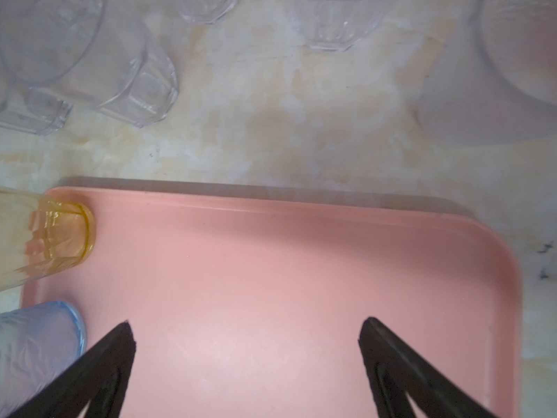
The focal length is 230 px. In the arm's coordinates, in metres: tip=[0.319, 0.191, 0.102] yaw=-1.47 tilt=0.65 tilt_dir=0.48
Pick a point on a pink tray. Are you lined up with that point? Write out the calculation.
Pink tray: pixel (246, 286)
Spot straight below the gripper: (275, 284)
Error right in the picture ≈ -0.023 m
Error up in the picture ≈ -0.003 m
Picture right, in the arm's axes = (cos(yaw), sin(yaw)) = (cos(-1.47), sin(-1.47)) = (0.101, -0.995)
Picture up, in the arm's axes = (-sin(yaw), cos(yaw)) = (0.995, 0.101)
Move = error right · picture right + error up · picture up = -0.023 · (0.101, -0.995) + (-0.003) · (0.995, 0.101) = (-0.005, 0.023) m
Goal = tip + move = (0.319, 0.191) + (-0.005, 0.023) = (0.314, 0.214) m
Distance to move = √((-0.005)² + 0.023²) = 0.024 m
Lined up (within 0.02 m)? 0.024 ≥ 0.02, so no
